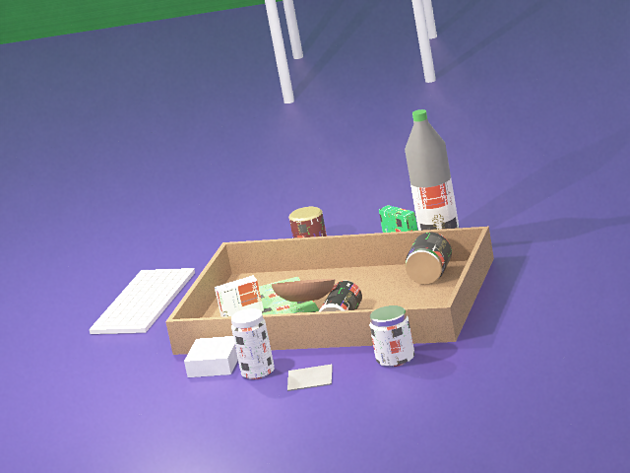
dist the tile at (309,377) to the jar at (252,344) (m): 0.13
the bottle at (430,176) to the spot at (496,317) straight line (m): 0.43
the bowl at (303,290) distance to camera (m): 4.67
the spot at (343,322) distance from lens (m): 4.59
shallower of the tile at (309,377) and the spot at (144,80): tile at (309,377)
